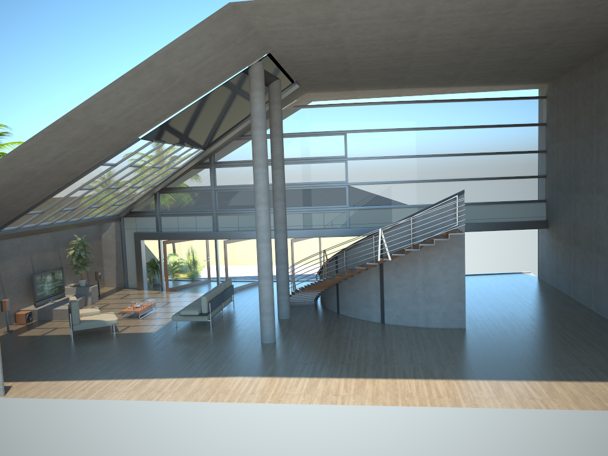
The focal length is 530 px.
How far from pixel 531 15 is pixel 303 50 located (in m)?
4.98

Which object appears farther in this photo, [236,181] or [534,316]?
[236,181]

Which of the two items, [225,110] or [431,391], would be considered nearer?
[431,391]

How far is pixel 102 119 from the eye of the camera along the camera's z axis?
10827 mm

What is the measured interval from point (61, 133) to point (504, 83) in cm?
1445

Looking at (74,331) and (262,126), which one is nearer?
(262,126)

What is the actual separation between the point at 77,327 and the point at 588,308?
571 inches

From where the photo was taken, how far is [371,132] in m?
18.8

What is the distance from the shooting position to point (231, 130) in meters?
17.5

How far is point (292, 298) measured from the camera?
16.9 meters

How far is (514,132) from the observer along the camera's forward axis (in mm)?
18955

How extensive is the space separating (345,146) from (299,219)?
122 inches

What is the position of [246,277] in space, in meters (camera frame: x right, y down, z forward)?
(-2.22, 1.92, 20.40)

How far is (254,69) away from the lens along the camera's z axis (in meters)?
12.6

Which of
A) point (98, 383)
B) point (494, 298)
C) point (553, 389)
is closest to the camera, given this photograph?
point (553, 389)

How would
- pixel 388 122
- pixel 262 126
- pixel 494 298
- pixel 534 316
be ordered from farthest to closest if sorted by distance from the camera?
pixel 388 122, pixel 494 298, pixel 534 316, pixel 262 126

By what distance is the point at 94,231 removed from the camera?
20.9 m

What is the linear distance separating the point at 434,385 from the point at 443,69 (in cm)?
948

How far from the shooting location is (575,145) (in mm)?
16159

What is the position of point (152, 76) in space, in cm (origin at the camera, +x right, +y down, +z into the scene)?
(-292, -293, 1017)

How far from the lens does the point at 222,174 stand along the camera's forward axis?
64.3 ft

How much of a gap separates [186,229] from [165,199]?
143cm

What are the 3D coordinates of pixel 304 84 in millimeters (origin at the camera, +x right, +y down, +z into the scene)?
(10, -4612, 16865)
